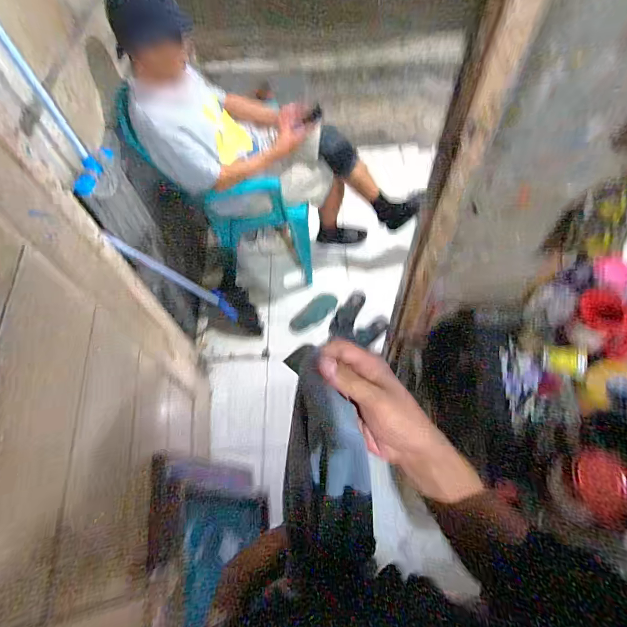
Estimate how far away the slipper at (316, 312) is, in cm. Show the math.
Edges: (292, 332), (333, 294)
Real span parallel to the image plane ≈ 26.5 cm
Apparent span = √((333 − 292)² + (332 − 294)²) = 56 px
Focal length ≈ 370 px
Depth = focal length × real span / apparent span = 370 × 26.5 / 56 = 175.1 cm
